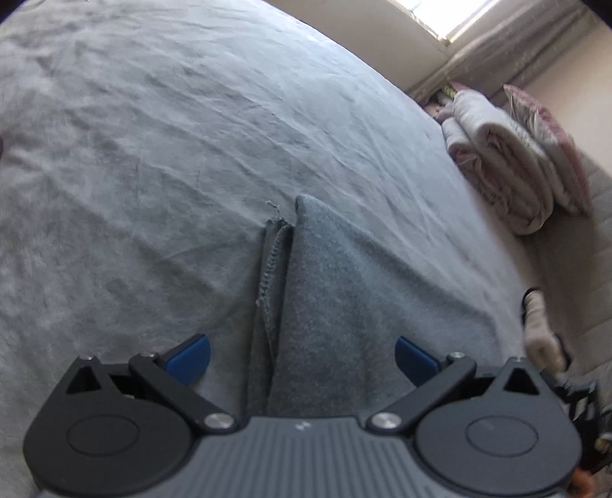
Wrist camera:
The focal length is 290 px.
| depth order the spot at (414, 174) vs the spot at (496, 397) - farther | The spot at (414, 174). |
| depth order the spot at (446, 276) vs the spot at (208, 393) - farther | The spot at (446, 276). |
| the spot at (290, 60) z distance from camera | 463 millimeters. |
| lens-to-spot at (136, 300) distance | 128 millimeters. |
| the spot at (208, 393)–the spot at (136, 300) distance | 59 millimeters. |
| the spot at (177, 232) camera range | 161 millimeters. |
